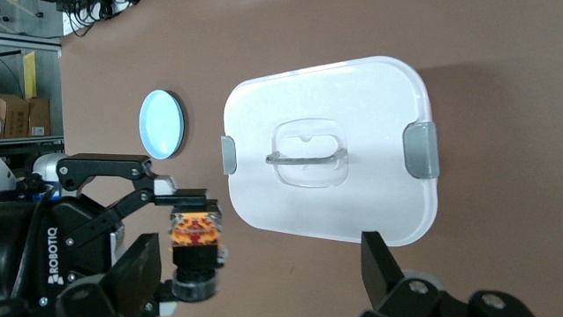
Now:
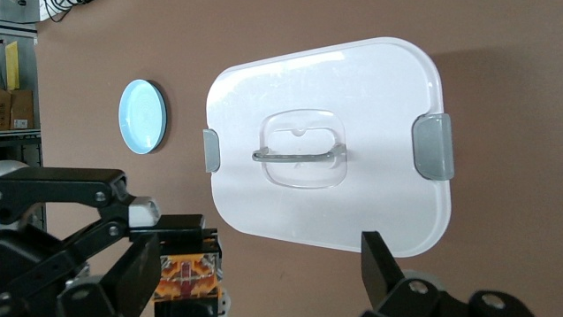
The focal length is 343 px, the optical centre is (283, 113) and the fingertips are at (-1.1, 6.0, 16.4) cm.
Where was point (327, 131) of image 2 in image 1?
[331, 137]
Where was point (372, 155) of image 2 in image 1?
[370, 158]
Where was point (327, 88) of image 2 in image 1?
[330, 99]
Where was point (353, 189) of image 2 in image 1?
[353, 187]
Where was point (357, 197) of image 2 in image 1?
[356, 194]
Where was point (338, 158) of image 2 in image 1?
[340, 161]
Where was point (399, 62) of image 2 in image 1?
[392, 77]
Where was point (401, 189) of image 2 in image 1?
[394, 187]
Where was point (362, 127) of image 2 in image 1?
[361, 133]
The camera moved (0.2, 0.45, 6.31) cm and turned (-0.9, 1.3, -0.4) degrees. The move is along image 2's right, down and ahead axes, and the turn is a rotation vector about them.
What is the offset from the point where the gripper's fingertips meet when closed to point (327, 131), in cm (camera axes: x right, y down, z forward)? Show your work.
Match in image 1: (331, 137)
Lens distortion: small
With the camera's turn undone = (331, 137) rotated by (0.9, -1.3, 0.4) degrees = (323, 132)
Shift in x = 323 - 327 = -4 px, too small to triangulate
Depth by eye ≈ 40.3 cm
Right of the camera = (x - centre x) × depth / focal length = (327 - 283) × 40.3 / 343 = 5.2 cm
Down from the camera = (y - centre y) × depth / focal length = (131 - 113) × 40.3 / 343 = 2.1 cm
Offset = (right, down, depth) - fingertips = (5.2, 2.1, 40.3) - (-1.1, 6.0, 16.4) = (6.3, -3.9, 23.9) cm
Between the fingers? no
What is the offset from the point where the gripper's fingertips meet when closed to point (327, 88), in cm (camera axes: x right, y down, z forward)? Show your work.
Match in image 1: (330, 99)
Lens distortion: small
With the camera's turn undone = (330, 99) rotated by (0.9, -1.3, 0.4) degrees = (322, 94)
Shift in y = 94 - 88 = 6 px, too small to triangulate
Depth by eye ≈ 40.1 cm
Right of the camera = (x - centre x) × depth / focal length = (327 - 283) × 40.1 / 343 = 5.1 cm
Down from the camera = (y - centre y) × depth / focal length = (88 - 113) × 40.1 / 343 = -2.9 cm
Offset = (right, down, depth) - fingertips = (5.1, -2.9, 40.1) - (-1.1, 6.0, 16.4) = (6.2, -8.9, 23.7) cm
Between the fingers? no
